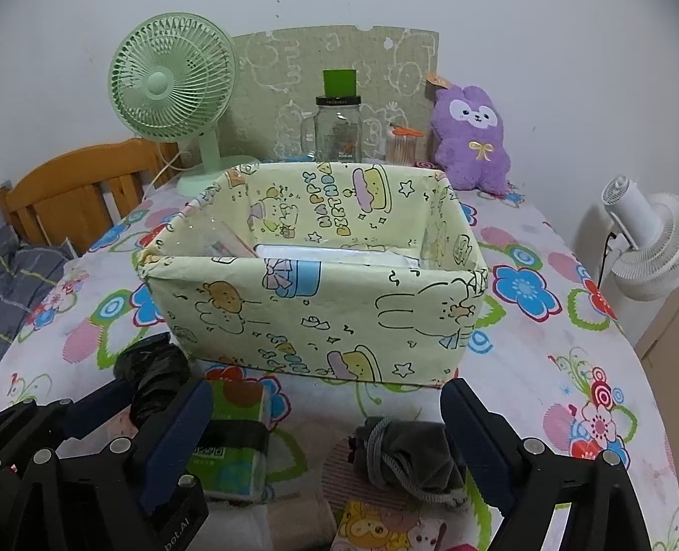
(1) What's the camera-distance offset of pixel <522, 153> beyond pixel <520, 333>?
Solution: 0.326 meters.
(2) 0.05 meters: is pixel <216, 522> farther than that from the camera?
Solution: Yep.
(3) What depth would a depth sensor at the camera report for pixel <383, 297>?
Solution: 0.146 meters.
